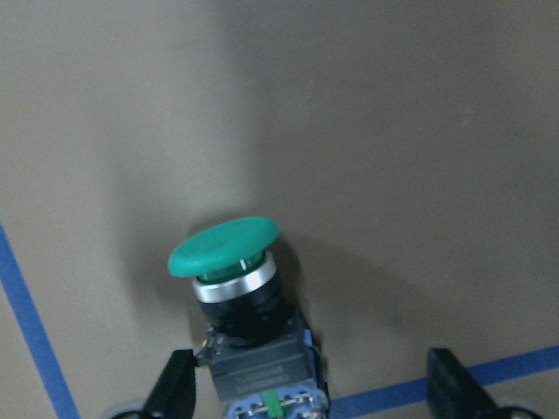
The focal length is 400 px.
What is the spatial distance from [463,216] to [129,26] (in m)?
0.142

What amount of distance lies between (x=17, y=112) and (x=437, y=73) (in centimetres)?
15.6

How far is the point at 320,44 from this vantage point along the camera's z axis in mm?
145

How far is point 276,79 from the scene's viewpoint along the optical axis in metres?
0.148

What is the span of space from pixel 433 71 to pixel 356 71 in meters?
0.028

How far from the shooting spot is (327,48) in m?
0.145

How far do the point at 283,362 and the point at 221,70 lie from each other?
105 mm

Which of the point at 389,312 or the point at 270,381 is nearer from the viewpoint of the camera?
the point at 270,381

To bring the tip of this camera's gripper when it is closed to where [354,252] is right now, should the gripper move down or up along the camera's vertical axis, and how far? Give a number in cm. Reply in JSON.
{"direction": "up", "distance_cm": 4.2}

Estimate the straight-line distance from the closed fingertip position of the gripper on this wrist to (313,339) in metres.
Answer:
0.006

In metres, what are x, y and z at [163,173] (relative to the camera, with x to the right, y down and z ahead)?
(-0.046, -0.014, 0.155)

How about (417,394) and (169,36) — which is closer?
(169,36)

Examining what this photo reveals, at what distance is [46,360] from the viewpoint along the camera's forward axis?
0.554 ft

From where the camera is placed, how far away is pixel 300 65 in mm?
146

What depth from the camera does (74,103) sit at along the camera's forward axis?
5.94 inches

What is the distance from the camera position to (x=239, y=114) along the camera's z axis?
15.0cm

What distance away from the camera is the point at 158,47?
14.7 cm

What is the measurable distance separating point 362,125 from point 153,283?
0.336ft

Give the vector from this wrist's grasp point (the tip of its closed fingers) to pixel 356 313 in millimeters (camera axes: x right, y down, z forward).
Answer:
(18, -17, 1)

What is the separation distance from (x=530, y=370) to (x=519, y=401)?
0.014 m

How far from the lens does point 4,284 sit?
0.534 feet

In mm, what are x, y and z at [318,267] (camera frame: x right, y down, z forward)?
(14, 23, 158)

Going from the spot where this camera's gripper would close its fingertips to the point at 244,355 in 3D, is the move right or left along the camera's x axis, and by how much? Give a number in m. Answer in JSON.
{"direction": "left", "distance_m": 0.025}

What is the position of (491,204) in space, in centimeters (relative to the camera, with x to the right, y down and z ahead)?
(7.9, -0.2, 15.3)

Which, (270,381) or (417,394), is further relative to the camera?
(417,394)
